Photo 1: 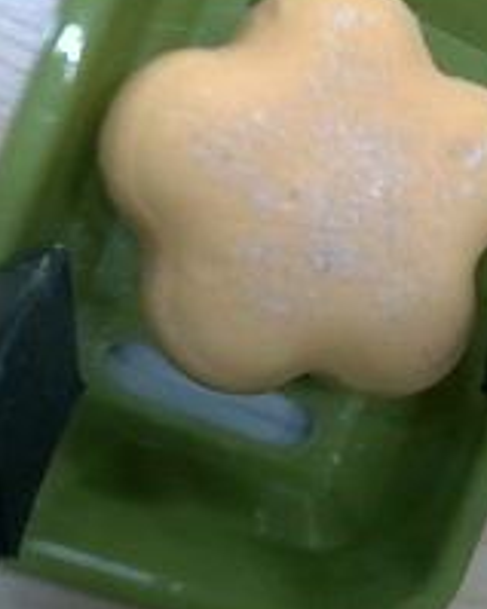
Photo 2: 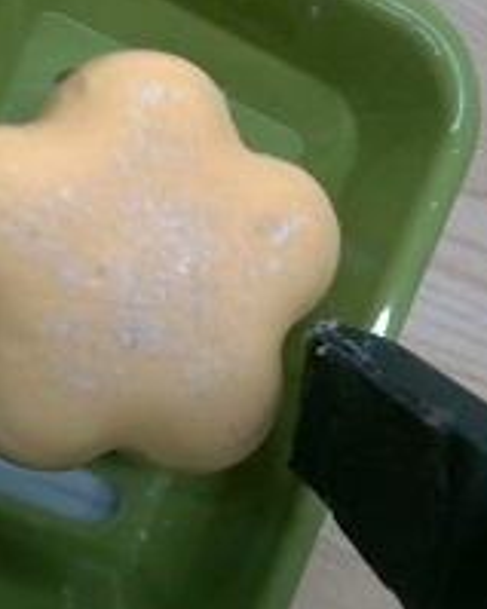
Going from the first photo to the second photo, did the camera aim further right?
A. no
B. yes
B
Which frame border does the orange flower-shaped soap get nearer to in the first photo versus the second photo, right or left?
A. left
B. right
B
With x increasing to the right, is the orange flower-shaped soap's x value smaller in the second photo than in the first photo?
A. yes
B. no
A
